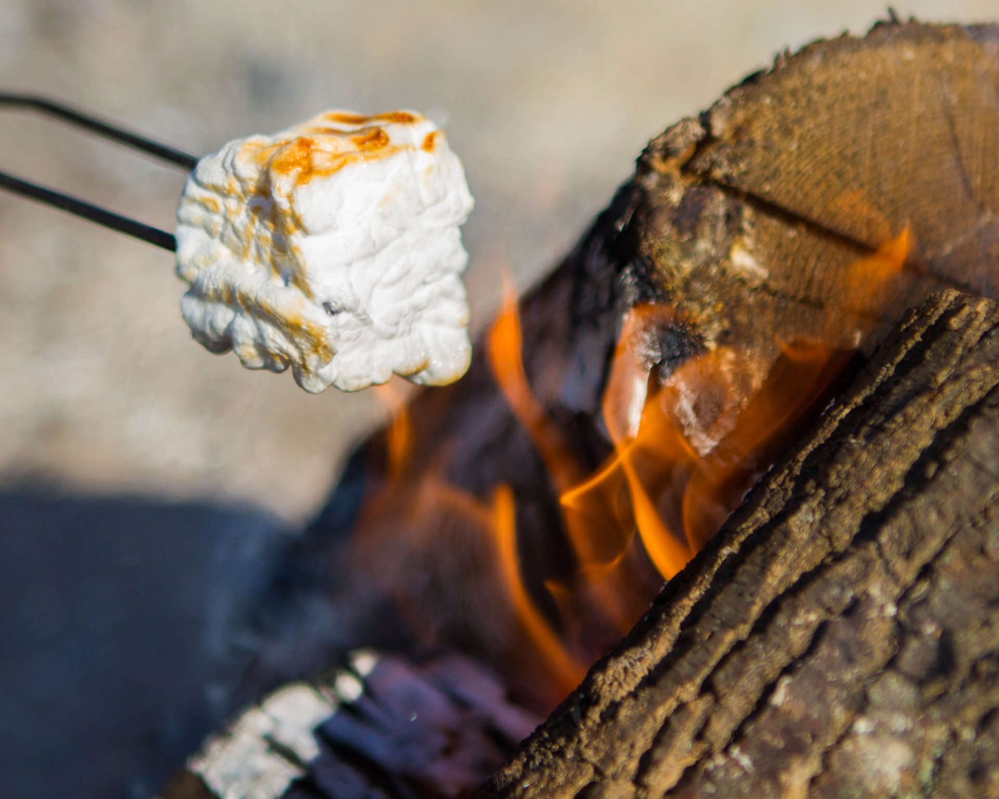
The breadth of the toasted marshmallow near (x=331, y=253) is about 35 millimetres.
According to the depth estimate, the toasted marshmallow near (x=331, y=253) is 109 millimetres from the camera.
